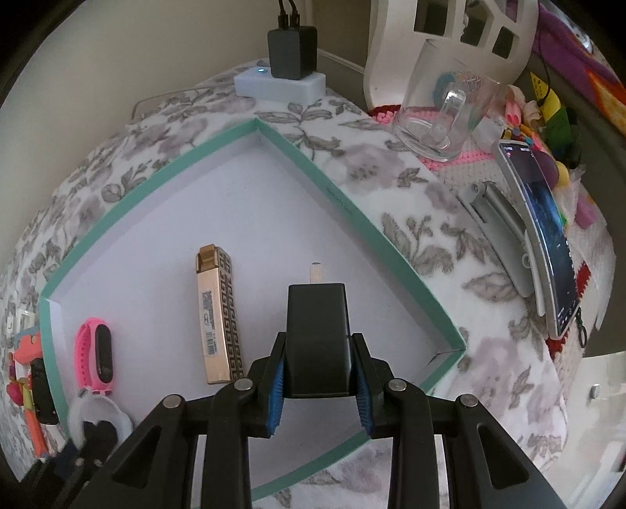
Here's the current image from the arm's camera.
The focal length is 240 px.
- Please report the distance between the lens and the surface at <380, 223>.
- About 16.5 centimetres.
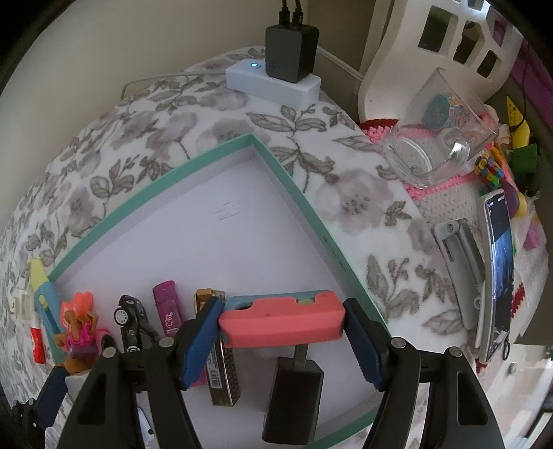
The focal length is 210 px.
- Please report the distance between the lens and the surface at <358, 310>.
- About 9.8 centimetres.
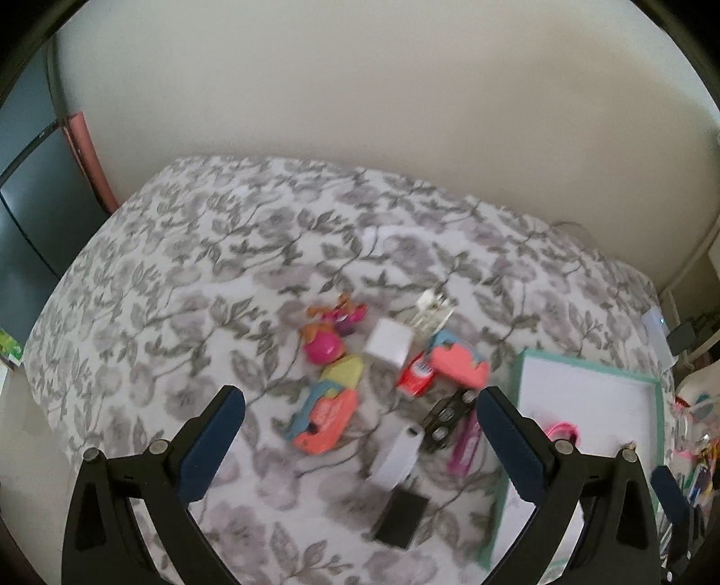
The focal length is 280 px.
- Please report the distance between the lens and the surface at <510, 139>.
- About 35.4 centimetres.
